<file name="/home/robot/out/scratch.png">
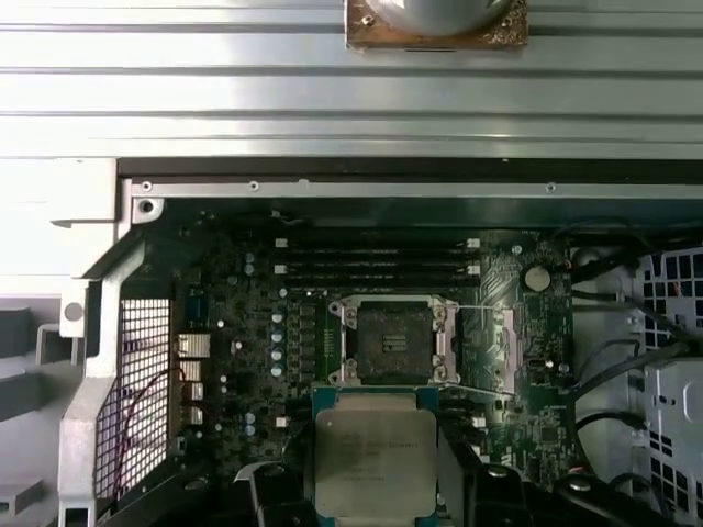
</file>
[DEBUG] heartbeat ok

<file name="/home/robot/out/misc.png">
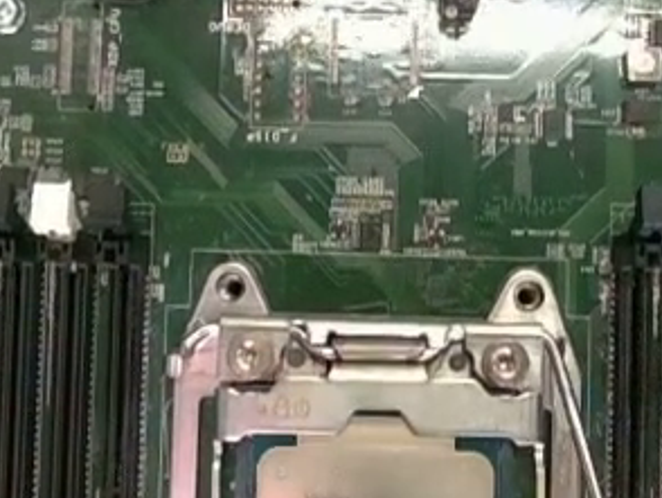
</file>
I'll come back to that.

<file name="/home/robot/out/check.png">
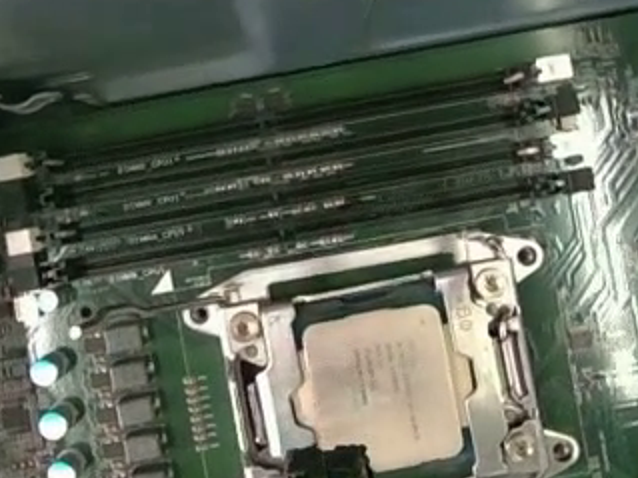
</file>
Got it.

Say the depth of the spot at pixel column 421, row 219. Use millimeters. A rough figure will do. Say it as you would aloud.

two hundred twenty-six millimetres

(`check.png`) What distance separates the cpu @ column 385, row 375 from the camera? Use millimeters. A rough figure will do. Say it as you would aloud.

two hundred twenty-two millimetres

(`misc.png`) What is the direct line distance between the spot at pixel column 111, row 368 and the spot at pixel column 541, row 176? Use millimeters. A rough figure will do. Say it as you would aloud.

eighty-eight millimetres

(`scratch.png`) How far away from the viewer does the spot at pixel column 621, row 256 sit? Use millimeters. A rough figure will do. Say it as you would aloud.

three hundred sixty millimetres

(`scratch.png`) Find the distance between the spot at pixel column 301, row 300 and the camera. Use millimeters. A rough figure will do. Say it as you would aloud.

three hundred forty-five millimetres

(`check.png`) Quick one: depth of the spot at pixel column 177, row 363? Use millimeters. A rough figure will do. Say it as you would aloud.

two hundred twenty-eight millimetres

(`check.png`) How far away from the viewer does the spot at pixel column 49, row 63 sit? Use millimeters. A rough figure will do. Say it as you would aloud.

one hundred seventy-six millimetres

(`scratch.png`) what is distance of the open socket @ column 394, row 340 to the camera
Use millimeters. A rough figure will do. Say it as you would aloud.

three hundred forty-two millimetres

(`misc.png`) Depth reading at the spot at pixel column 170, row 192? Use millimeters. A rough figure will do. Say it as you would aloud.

one hundred seventy-two millimetres

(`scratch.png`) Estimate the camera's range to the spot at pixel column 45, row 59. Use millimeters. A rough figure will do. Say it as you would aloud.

three hundred eighty millimetres

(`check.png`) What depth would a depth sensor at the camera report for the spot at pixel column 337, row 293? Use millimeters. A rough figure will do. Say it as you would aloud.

two hundred twenty-one millimetres

